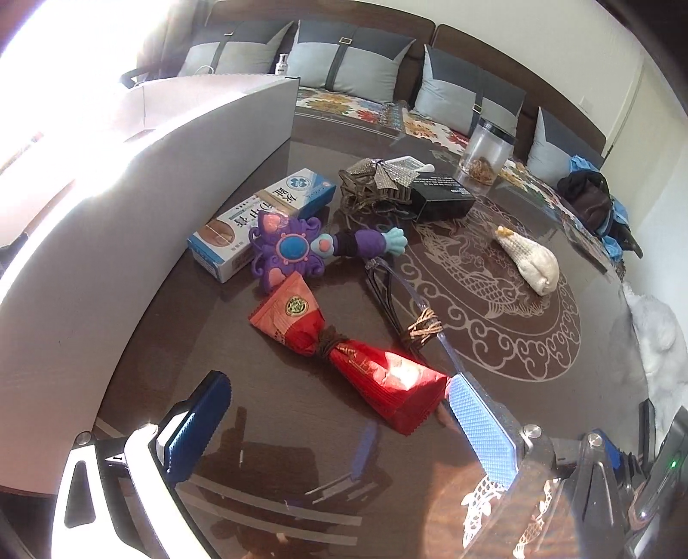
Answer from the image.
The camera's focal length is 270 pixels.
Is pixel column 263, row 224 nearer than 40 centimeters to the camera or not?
yes
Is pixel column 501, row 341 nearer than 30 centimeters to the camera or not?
yes
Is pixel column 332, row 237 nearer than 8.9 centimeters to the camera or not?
no
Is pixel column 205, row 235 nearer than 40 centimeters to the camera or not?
yes
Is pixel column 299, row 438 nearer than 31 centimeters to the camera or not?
yes
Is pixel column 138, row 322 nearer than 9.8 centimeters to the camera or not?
no
